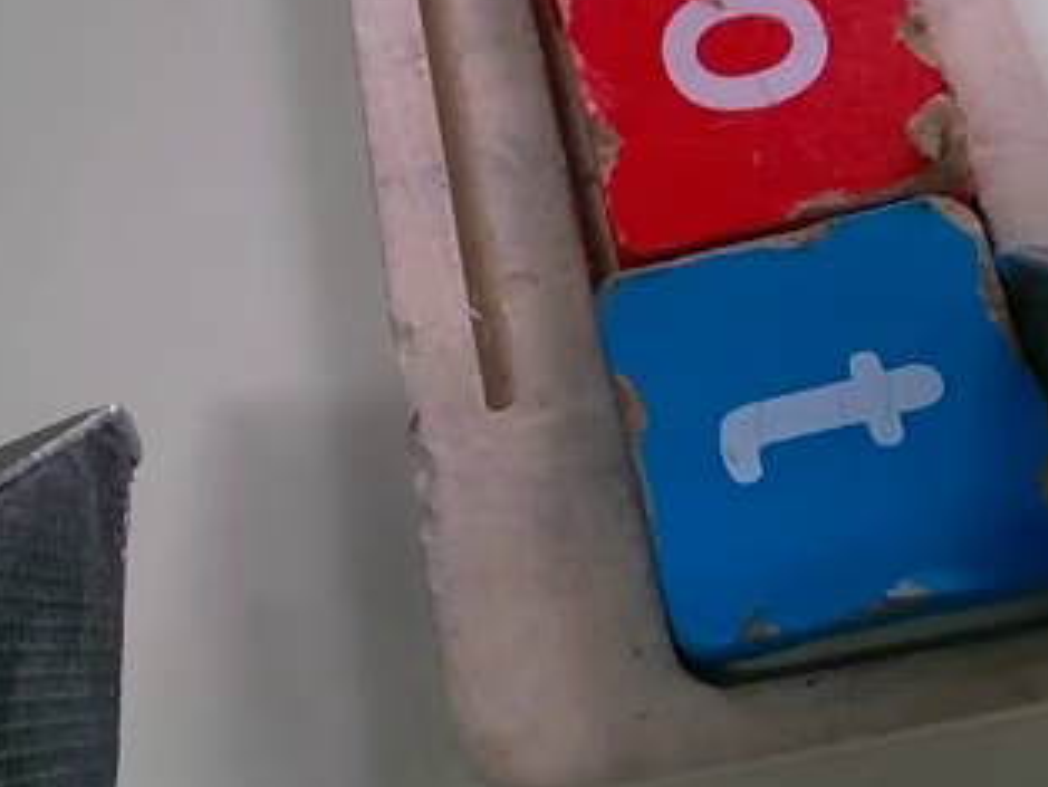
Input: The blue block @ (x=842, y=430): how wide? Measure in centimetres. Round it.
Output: 3 centimetres
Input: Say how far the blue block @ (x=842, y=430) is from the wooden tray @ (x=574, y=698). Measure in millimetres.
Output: 28 millimetres
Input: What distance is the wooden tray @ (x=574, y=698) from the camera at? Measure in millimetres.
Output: 98 millimetres
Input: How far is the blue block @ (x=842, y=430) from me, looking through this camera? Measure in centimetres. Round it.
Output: 10 centimetres
